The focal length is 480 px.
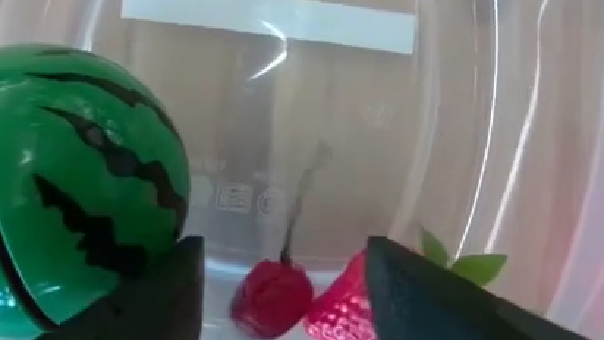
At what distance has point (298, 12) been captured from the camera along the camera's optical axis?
0.476ft

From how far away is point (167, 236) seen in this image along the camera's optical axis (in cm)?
9.0

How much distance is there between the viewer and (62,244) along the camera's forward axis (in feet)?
0.250

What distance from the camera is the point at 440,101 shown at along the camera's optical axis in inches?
5.85

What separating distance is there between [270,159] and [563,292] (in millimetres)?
96

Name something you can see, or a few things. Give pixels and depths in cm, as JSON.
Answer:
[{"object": "green watermelon ball", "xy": [30, 189], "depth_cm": 7.4}, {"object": "strawberry", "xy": [343, 324], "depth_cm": 12.2}, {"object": "red cherry", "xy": [270, 295], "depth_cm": 12.4}]

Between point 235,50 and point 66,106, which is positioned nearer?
point 66,106

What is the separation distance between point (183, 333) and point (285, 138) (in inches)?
2.88

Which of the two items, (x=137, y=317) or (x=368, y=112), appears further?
(x=368, y=112)

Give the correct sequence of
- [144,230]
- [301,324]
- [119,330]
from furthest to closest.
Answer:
[301,324] > [144,230] > [119,330]

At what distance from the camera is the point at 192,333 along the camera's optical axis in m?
0.088

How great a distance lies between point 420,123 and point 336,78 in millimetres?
29

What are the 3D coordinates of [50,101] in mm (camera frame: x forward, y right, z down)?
(78, -44, -12)

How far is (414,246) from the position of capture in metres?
0.145

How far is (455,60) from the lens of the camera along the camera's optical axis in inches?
5.91

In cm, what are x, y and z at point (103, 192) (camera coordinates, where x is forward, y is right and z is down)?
(7.9, -3.5, 0.4)

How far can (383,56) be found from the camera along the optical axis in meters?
0.147
